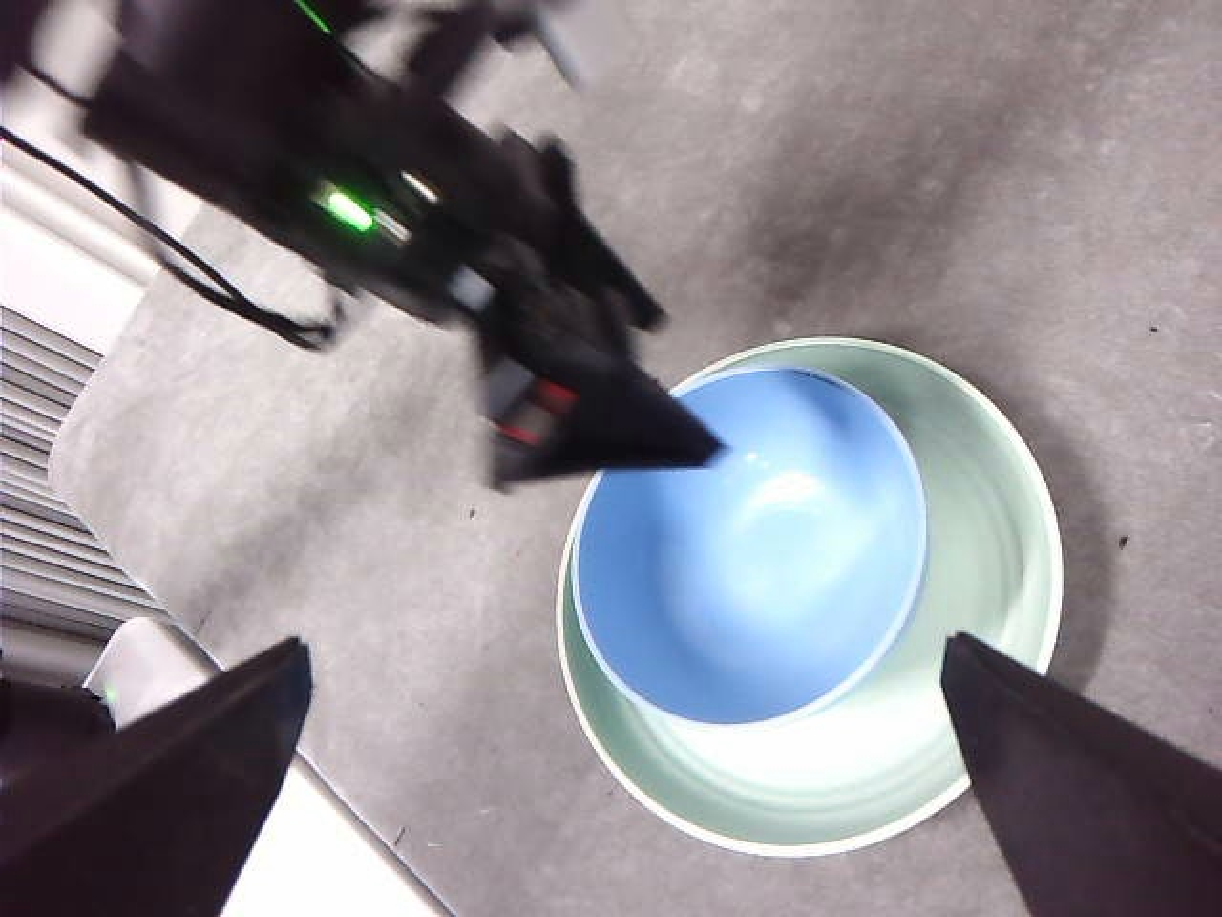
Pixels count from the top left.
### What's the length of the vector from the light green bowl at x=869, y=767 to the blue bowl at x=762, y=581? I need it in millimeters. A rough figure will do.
81 mm

